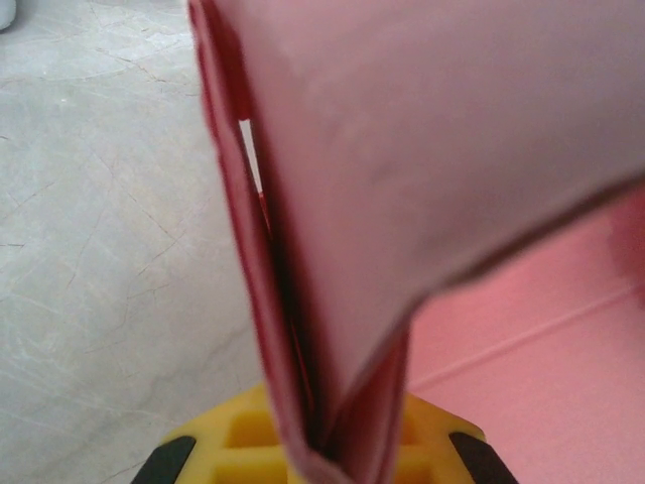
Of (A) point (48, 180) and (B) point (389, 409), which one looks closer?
(B) point (389, 409)

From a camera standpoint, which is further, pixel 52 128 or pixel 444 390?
pixel 52 128

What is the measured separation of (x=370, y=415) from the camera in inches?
2.76

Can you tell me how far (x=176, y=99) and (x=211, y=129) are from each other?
22mm

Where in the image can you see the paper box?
[422,152]

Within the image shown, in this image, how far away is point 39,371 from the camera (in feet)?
0.390

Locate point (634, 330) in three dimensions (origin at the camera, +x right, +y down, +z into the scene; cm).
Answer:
(10.3, 2.8, 12.7)

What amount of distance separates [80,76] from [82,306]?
97mm

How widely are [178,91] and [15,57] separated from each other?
7.0cm

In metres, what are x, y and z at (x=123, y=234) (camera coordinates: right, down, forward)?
(-0.067, -0.003, 0.136)

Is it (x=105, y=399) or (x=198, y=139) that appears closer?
(x=105, y=399)

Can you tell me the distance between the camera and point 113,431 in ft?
0.373

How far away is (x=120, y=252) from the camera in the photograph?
0.133 m

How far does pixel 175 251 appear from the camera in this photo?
134mm

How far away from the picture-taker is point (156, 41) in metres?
0.168

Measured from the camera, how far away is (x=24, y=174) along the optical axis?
0.143 meters

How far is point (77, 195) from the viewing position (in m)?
0.141

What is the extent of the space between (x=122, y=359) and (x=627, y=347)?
159 mm
